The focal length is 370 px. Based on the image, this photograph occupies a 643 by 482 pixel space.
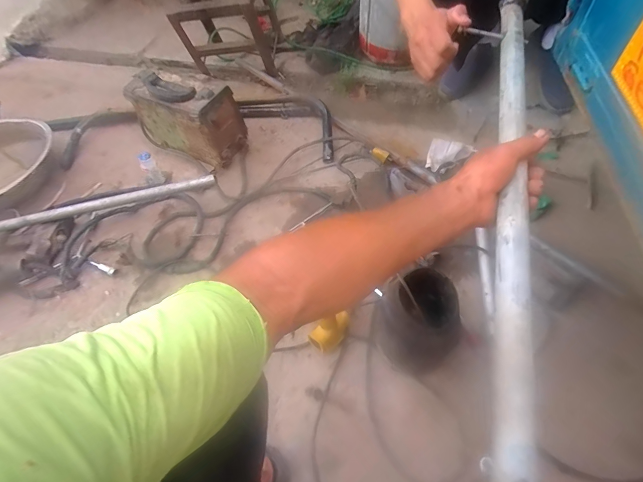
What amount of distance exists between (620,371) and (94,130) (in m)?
1.457

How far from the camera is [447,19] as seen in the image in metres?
0.602

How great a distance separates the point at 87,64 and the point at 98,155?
685 millimetres

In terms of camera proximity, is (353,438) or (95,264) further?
(95,264)

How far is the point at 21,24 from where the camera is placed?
1607 millimetres

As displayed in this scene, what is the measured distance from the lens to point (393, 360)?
0.685 meters

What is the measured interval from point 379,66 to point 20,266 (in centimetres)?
123.4

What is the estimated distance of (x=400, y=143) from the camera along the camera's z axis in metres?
1.076

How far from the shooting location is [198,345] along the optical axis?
0.227 meters

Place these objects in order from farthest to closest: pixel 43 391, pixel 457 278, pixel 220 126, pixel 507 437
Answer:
pixel 220 126 → pixel 457 278 → pixel 507 437 → pixel 43 391

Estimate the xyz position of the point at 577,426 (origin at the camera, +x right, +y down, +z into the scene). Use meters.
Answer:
(0.418, 0.302, 0.610)

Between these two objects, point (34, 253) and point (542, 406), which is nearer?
point (542, 406)

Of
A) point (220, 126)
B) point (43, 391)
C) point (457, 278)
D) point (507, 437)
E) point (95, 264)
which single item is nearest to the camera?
point (43, 391)

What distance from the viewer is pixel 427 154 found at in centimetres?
103.8

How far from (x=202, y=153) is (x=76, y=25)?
4.283 feet

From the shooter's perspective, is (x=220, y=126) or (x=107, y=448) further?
(x=220, y=126)

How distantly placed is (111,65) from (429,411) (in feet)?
5.744

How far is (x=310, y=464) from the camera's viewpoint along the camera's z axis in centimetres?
61.9

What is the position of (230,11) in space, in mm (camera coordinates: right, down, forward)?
(-325, -823, 1342)

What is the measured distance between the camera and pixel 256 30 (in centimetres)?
131.1

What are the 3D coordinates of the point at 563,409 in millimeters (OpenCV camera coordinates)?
(407, 283, 629)

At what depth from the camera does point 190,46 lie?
53.88 inches

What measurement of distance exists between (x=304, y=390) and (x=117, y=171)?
0.842 meters
